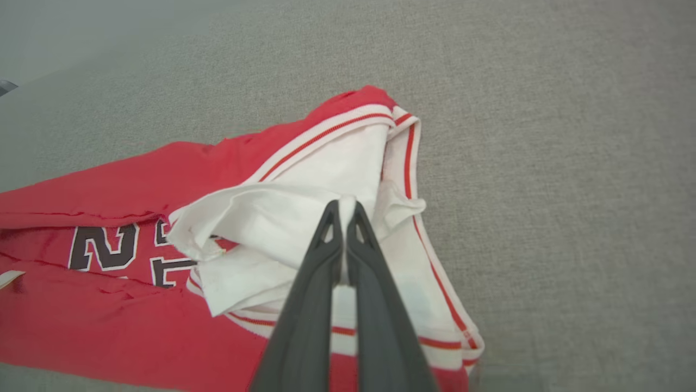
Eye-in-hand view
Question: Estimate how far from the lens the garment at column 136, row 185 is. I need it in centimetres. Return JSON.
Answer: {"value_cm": 20.2}

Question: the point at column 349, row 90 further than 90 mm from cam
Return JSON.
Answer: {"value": true}

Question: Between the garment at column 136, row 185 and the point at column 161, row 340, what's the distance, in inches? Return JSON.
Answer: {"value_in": 4.5}

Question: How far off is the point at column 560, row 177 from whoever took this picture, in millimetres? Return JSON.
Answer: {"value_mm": 153}

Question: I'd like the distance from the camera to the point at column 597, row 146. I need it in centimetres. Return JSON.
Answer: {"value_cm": 15.5}

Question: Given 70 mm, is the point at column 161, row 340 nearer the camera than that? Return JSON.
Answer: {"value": false}

